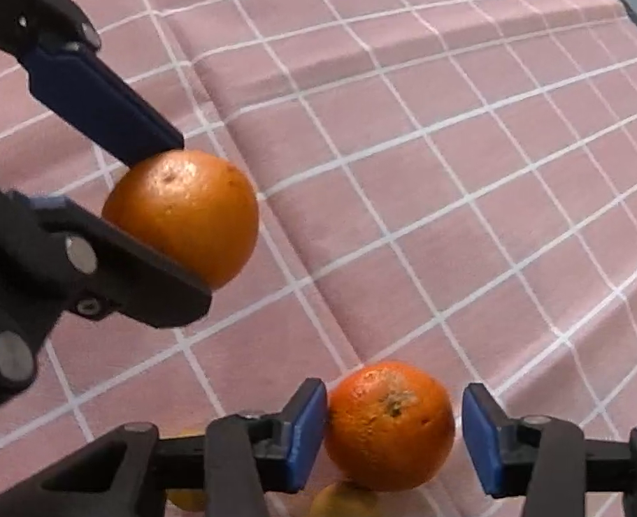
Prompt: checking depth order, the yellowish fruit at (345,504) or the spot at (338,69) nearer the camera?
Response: the yellowish fruit at (345,504)

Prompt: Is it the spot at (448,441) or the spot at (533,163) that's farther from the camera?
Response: the spot at (533,163)

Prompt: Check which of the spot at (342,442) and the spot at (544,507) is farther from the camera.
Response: the spot at (342,442)

